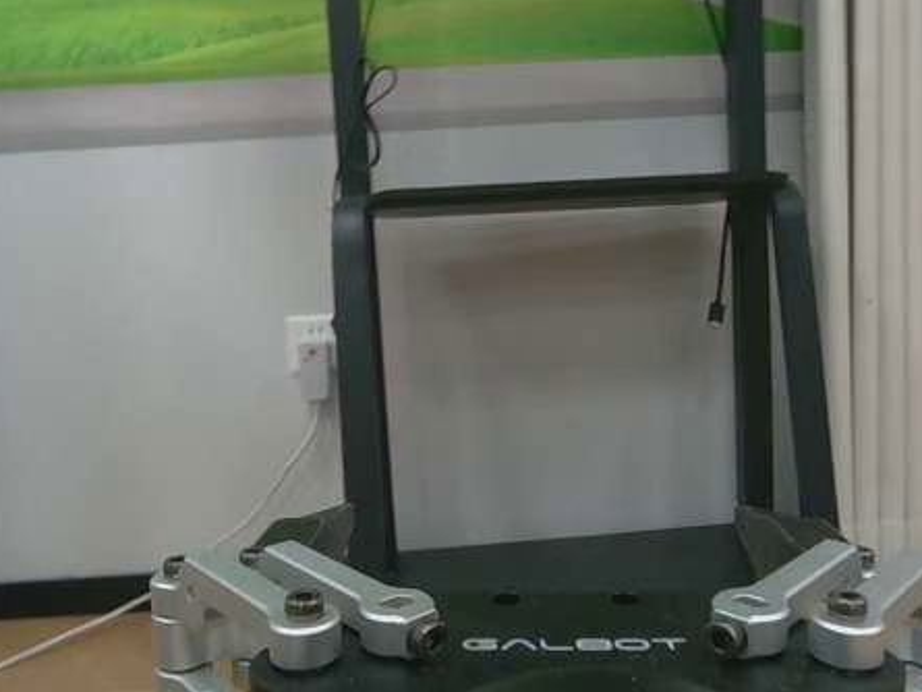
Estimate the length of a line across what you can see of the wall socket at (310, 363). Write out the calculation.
Actual span ≈ 12.2 cm
Opposite edges: (310, 315), (310, 400)
Apparent span = 400 − 315 = 85 px
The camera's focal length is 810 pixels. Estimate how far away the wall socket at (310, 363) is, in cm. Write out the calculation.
Depth = focal length × actual span ÷ apparent span = 810 × 12.2 ÷ 85 = 116.3 cm
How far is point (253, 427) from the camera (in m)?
1.184
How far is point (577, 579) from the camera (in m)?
1.049
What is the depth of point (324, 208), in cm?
115.0
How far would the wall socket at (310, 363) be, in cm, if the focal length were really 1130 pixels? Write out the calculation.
Depth = focal length × actual span ÷ apparent span = 1130 × 12.2 ÷ 85 = 162.2 cm
